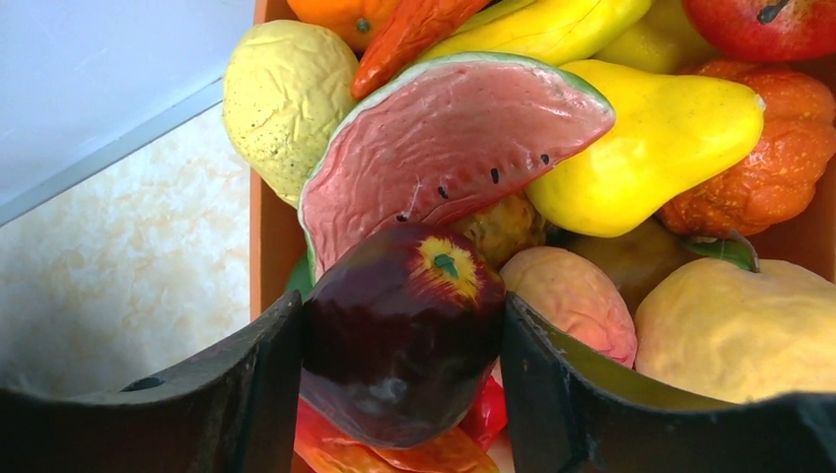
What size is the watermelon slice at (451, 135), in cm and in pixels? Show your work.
Real size ≈ 11.7 cm
Opposite edges: (300, 200), (581, 80)
Size in the image = √((581 − 300)² + (200 − 80)²) = 306 px
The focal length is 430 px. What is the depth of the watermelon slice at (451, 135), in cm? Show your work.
Distance from the camera = focal length × real size ÷ size in the image = 430 × 11.7 ÷ 306 = 16.4 cm
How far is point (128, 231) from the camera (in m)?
0.483
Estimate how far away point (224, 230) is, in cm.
44.8
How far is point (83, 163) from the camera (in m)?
0.500
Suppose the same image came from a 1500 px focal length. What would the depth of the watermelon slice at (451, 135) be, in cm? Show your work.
Distance from the camera = focal length × real size ÷ size in the image = 1500 × 11.7 ÷ 306 = 57.4 cm
